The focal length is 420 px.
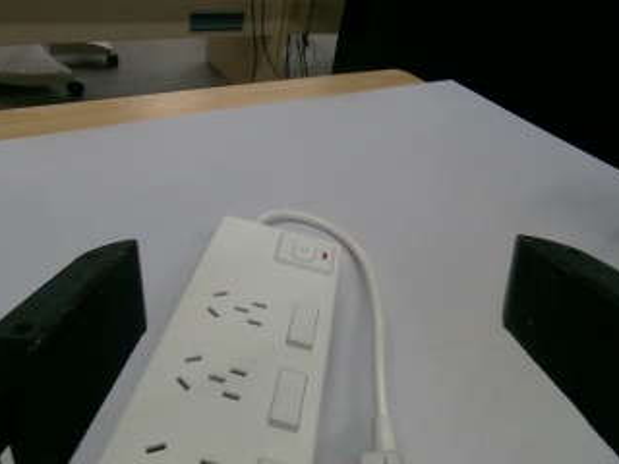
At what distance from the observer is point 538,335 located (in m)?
0.091

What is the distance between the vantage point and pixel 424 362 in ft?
0.862

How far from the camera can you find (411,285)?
1.024 ft

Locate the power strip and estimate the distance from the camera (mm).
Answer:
[244, 364], 208 mm

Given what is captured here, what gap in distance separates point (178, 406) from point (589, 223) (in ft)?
1.390

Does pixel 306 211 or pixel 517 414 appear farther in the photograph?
pixel 306 211

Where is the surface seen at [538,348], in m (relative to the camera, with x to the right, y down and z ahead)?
(0.048, 0.025, 0.092)

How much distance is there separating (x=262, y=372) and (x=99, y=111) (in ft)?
1.193

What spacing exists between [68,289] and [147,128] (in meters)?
0.368

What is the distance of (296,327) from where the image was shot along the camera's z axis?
9.06 inches

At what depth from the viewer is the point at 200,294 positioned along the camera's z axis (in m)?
0.234

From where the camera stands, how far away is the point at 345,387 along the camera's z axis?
23.8 centimetres

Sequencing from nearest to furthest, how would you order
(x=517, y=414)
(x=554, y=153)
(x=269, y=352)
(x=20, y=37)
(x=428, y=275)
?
(x=269, y=352) → (x=517, y=414) → (x=428, y=275) → (x=554, y=153) → (x=20, y=37)

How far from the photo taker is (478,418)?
0.792ft

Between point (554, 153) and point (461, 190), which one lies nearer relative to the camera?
point (461, 190)

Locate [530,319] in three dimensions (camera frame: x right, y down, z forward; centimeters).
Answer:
(4.7, 1.9, 9.3)

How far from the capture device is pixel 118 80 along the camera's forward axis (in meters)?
1.821

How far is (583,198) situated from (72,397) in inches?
20.64
